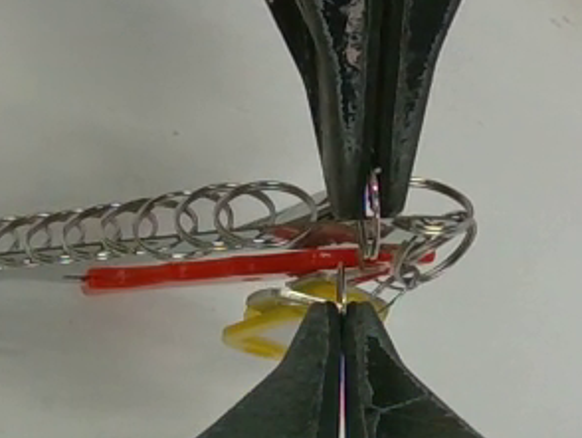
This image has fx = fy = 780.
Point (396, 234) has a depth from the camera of 16 centimetres.
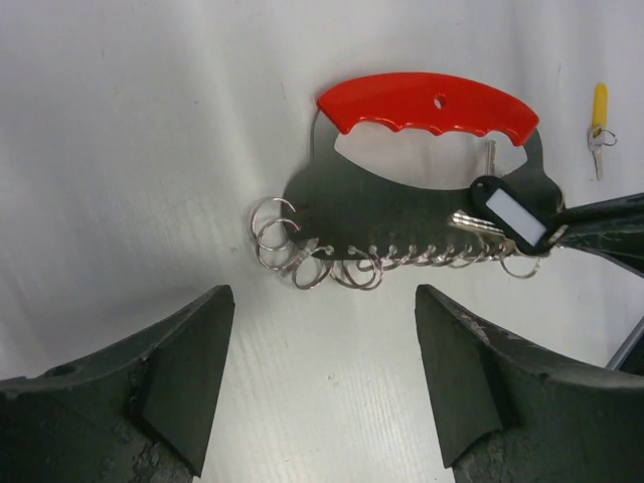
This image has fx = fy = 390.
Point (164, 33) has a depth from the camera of 14 centimetres.
